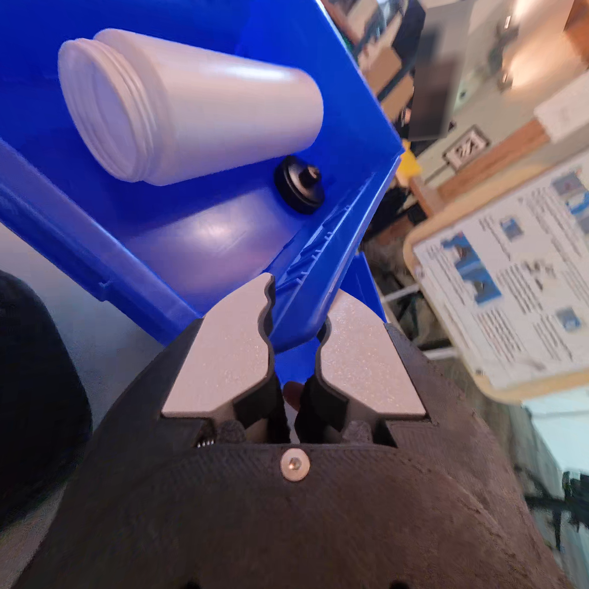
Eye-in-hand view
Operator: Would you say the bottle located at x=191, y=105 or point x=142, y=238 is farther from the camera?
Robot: The more distant is point x=142, y=238.
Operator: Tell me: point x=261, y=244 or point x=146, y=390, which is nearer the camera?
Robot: Going with point x=146, y=390.
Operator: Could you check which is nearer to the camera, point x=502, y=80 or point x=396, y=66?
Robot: Point x=396, y=66, it seems.
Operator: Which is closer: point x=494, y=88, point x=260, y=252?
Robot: Looks like point x=260, y=252.
